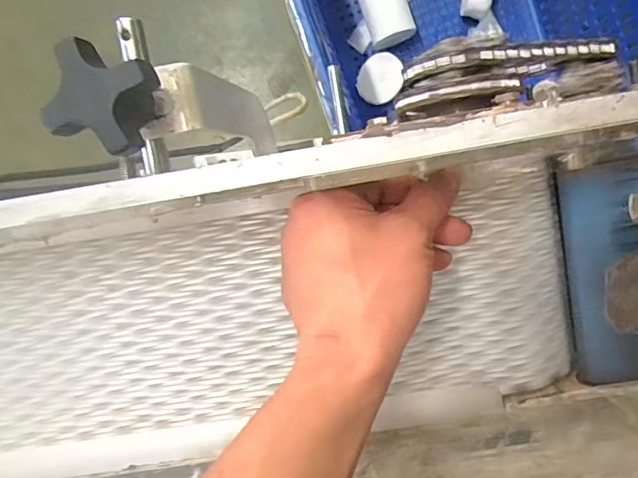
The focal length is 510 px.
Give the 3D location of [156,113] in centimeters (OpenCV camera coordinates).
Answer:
(-7.4, -5.7, 23.9)

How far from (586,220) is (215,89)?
0.232 m

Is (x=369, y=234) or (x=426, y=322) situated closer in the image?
(x=369, y=234)

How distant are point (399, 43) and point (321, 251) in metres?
0.880

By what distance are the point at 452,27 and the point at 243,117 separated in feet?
2.906

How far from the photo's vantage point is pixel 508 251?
0.314 metres

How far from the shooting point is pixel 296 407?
19.7 centimetres

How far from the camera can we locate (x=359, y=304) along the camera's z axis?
21.7cm

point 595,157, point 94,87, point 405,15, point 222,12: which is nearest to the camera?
point 94,87

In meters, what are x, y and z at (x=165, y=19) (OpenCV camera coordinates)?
(-0.344, -0.494, 1.174)

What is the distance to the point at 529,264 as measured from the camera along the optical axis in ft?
1.043

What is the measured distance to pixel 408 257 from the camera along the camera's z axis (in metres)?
0.227

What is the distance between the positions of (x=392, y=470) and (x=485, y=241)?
0.144 m

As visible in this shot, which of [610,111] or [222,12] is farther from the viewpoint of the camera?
[222,12]

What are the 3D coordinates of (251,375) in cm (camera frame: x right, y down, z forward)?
(-4.5, 9.1, 34.3)

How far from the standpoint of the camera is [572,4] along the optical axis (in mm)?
878

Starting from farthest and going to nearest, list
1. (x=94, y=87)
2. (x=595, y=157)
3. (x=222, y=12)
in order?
(x=222, y=12) → (x=595, y=157) → (x=94, y=87)

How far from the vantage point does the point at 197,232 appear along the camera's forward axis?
321mm

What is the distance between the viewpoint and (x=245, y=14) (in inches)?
42.94

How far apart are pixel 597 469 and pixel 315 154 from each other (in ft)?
0.648

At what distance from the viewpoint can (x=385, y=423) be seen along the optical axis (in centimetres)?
30.9

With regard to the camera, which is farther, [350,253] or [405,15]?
[405,15]

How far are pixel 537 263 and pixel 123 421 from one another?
0.961ft
